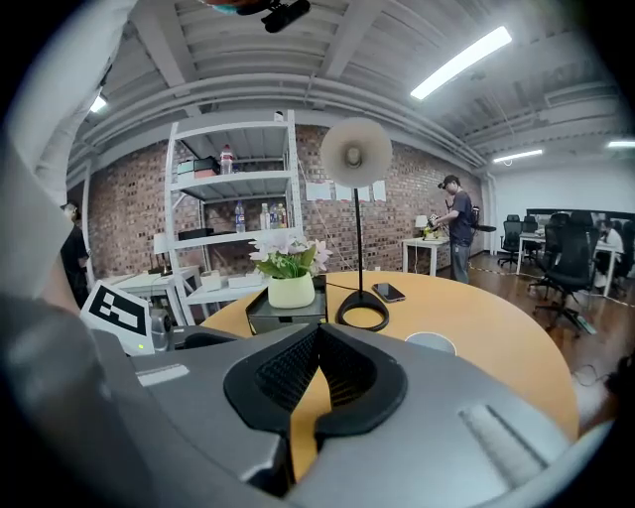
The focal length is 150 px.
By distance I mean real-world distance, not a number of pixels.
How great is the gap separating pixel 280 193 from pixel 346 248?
101.5cm

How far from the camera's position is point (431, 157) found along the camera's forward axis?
216.1cm

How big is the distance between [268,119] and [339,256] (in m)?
1.92

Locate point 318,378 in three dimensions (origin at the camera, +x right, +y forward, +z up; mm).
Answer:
(-2, 226, -237)

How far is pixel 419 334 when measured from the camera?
0.599 ft

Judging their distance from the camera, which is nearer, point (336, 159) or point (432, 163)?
point (336, 159)

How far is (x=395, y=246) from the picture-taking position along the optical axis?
2.07 metres

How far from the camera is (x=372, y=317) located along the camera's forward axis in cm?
37.9

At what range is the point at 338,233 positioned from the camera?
1.80 meters

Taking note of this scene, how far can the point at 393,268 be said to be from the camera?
2.10 meters

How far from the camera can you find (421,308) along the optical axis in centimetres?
38.5

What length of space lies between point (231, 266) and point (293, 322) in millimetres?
1472

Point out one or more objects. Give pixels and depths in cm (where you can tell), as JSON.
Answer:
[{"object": "brick wall", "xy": [129, 219]}, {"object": "phone", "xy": [388, 292], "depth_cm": 50.2}, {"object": "person", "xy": [457, 233], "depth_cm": 136.1}]

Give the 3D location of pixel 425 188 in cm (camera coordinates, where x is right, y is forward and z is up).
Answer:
(181.3, 215.6, 107.4)

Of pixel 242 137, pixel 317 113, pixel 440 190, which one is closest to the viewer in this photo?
pixel 242 137

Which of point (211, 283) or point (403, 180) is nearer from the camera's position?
point (211, 283)

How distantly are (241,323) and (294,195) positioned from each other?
86.1cm

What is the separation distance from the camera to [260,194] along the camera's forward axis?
1.45 metres
